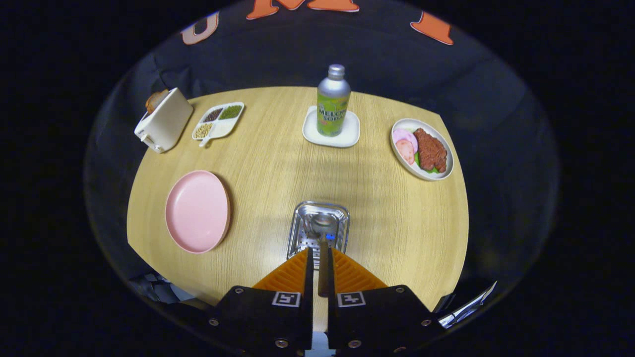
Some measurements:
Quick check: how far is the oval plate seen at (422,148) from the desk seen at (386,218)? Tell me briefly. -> Roughly 226 mm in a straight line.
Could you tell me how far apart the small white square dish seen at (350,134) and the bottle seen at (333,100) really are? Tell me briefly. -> approx 143 mm
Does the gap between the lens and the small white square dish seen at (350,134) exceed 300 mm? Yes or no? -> yes
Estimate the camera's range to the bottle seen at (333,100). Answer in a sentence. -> It's roughly 260 mm from the lens.
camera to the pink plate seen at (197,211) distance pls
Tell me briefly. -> About 297 mm from the camera.
